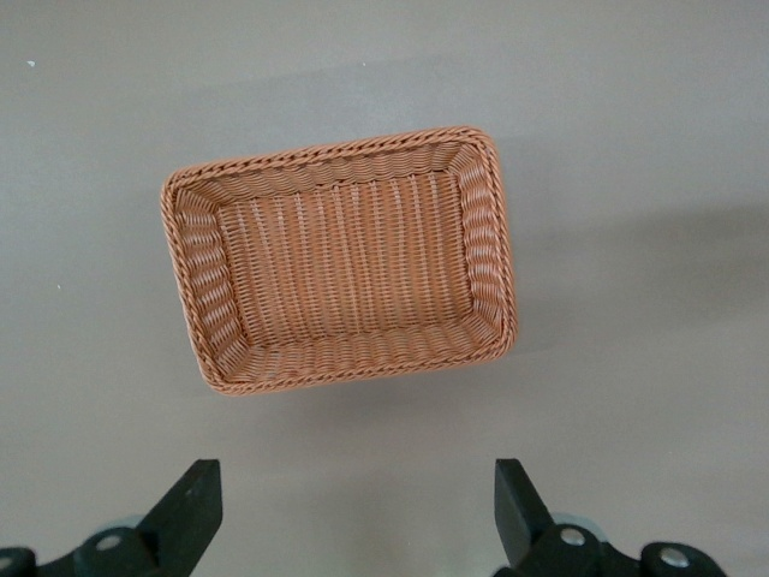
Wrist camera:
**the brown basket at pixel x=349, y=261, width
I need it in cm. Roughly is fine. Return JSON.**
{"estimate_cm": 24}

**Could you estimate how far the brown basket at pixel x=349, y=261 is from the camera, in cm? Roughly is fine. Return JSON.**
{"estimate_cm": 53}

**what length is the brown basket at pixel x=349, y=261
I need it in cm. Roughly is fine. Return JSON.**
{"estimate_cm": 34}

